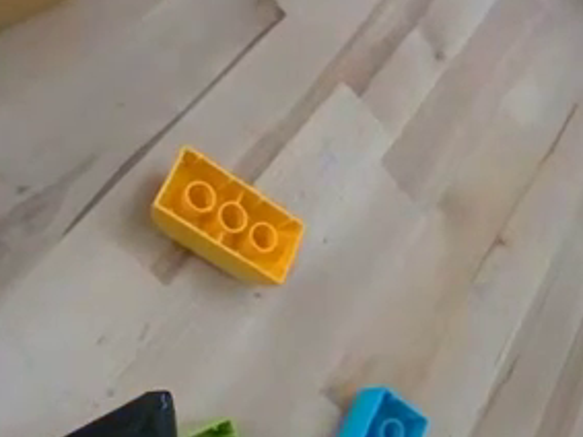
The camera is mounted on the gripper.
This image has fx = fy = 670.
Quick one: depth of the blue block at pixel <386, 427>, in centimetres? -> about 31.1 cm
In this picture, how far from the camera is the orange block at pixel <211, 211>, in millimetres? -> about 279 mm
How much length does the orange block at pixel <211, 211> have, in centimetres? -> about 6.3 cm
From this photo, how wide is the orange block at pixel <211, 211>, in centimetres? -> about 3.5 cm
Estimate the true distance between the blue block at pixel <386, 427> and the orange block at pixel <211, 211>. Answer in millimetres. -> about 127 mm
